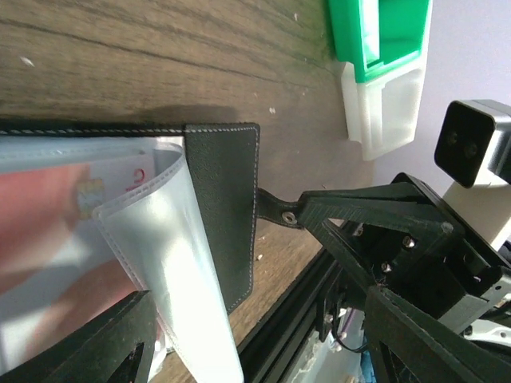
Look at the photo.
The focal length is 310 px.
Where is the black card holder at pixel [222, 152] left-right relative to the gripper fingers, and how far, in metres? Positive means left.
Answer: 0.02
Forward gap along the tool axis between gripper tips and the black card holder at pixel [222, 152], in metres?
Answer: 0.07
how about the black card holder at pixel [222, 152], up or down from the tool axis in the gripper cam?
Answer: up
